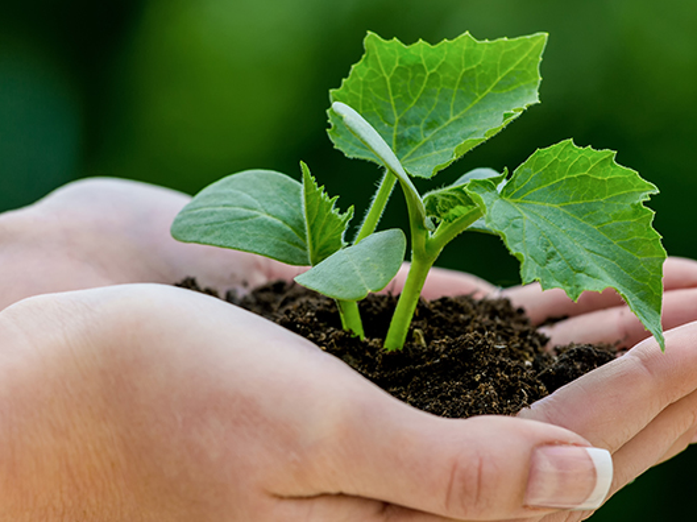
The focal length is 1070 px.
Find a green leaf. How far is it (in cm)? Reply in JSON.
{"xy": [436, 95], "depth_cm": 23.1}
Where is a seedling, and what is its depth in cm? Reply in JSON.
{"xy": [423, 137], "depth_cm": 22.9}
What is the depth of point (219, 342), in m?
0.186
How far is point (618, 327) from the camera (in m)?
0.269
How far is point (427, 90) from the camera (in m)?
0.231
